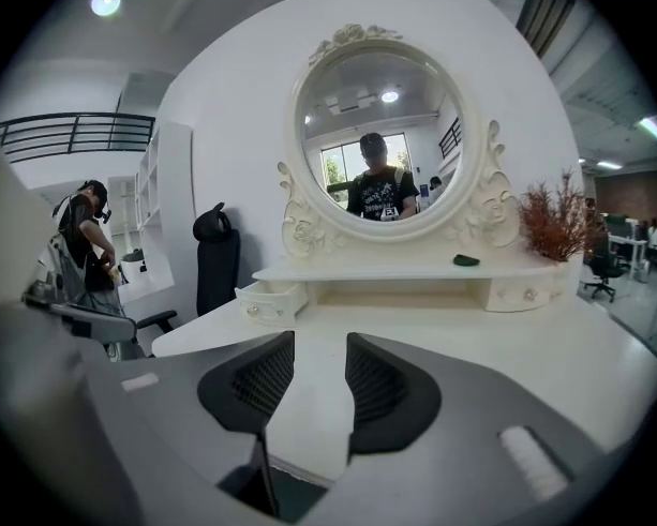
Query: the depth at the small knobbed drawer @ 270,299? It may not be in the frame, in which case answer "absent".
Result: 31.4 cm
